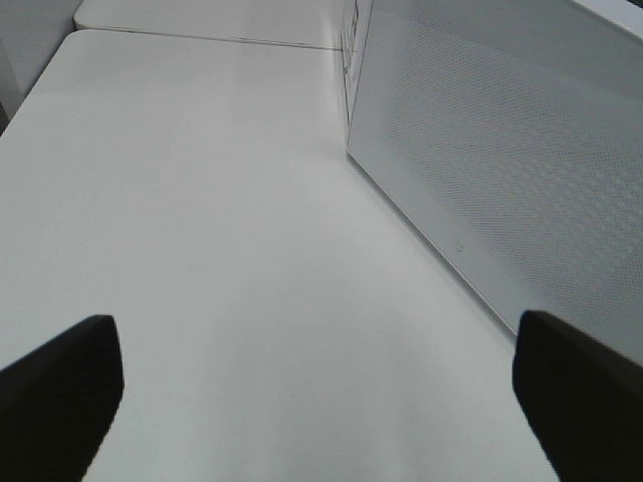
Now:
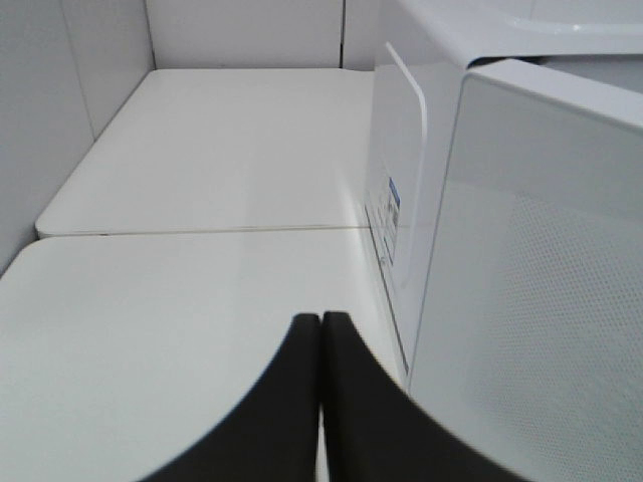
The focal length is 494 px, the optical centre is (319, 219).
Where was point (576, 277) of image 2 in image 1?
[434, 41]
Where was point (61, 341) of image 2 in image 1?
[107, 99]
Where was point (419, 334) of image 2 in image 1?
[356, 101]
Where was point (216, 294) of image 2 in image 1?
[219, 83]
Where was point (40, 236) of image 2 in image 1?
[78, 27]
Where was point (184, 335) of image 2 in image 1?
[196, 105]
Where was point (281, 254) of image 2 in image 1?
[271, 62]
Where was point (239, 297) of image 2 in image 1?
[236, 87]
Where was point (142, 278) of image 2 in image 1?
[162, 66]
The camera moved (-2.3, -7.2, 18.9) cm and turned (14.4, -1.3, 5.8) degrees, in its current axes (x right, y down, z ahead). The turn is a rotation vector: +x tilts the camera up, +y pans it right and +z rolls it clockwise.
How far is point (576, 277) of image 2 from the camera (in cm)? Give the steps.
Same point in image 1: (434, 41)
Lens distortion: small
Corrected for the turn = (434, 41) rotated by (-14.4, 1.3, -5.8) degrees = (427, 161)
Parallax in x = 427 − 576 = -149 px
Pixels from centre = 427 − 319 = 108 px
Depth = (focal length × move right − pixels from centre × move ahead) / parallax = (494 × (-2.3) − 108 × 18.9) / (-149) = (-1136.2 − 2041.2) / (-149) = -3177.4 / (-149) = 21.3 cm
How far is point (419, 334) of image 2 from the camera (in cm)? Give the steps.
Same point in image 1: (356, 101)
Lens distortion: small
Corrected for the turn = (356, 101) rotated by (-14.4, 1.3, -5.8) degrees = (361, 223)
Parallax in y = 223 − 334 = -111 px
Pixels from centre = 223 − 219 = 4 px
Depth = (focal length × move down − pixels from centre × move ahead) / parallax = (494 × (-7.2) − 4 × 18.9) / (-111) = (-3556.8 − 75.6) / (-111) = -3632.4 / (-111) = 32.7 cm
